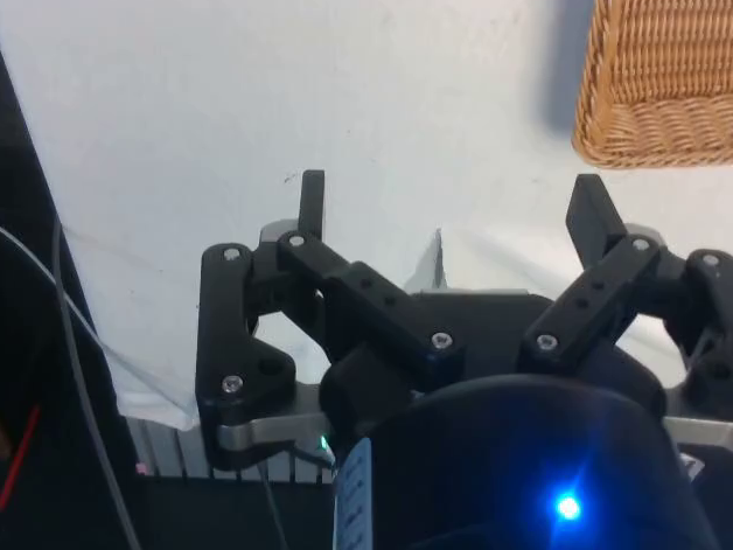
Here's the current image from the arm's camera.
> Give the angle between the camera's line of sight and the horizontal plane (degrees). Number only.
45
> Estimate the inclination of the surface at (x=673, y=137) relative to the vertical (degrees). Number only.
23
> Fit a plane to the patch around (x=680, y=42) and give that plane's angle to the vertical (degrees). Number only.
89
